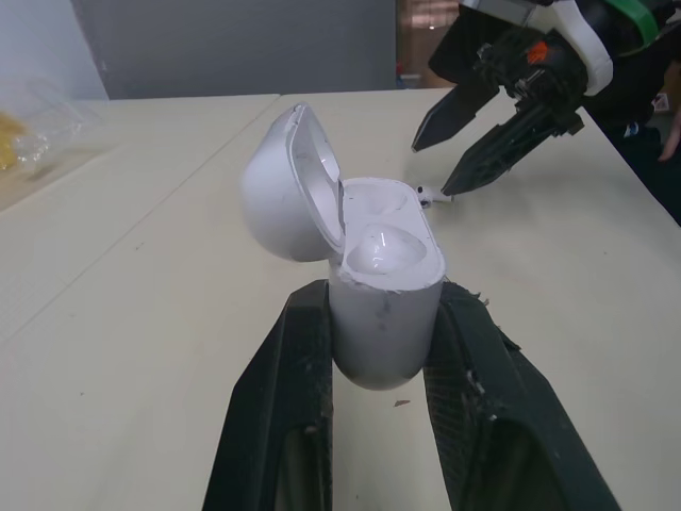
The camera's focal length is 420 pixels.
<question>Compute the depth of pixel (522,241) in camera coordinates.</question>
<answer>Seen from the camera, pixel (522,241) lies at a depth of 26.8 cm.</answer>
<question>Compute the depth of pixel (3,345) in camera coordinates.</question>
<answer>Seen from the camera, pixel (3,345) lies at a depth of 23.6 cm.</answer>
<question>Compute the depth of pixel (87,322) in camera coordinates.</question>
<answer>Seen from the camera, pixel (87,322) lies at a depth of 24.5 cm.</answer>
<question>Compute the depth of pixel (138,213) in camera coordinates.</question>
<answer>Seen from the camera, pixel (138,213) lies at a depth of 34.9 cm.</answer>
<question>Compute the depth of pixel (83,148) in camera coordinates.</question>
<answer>Seen from the camera, pixel (83,148) lies at a depth of 48.2 cm.</answer>
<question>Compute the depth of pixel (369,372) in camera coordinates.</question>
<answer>Seen from the camera, pixel (369,372) lies at a depth of 7.9 cm.</answer>
